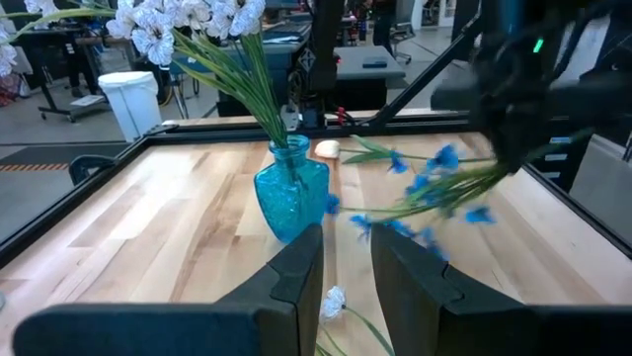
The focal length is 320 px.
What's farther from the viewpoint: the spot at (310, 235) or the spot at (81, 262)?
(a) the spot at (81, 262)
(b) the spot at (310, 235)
a
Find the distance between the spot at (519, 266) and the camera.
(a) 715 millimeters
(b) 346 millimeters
b
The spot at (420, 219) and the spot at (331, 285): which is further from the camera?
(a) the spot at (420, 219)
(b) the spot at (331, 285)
a
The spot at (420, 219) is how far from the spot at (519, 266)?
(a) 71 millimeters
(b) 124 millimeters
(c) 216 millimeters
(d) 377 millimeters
b
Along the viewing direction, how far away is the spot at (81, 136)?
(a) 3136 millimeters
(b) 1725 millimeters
a
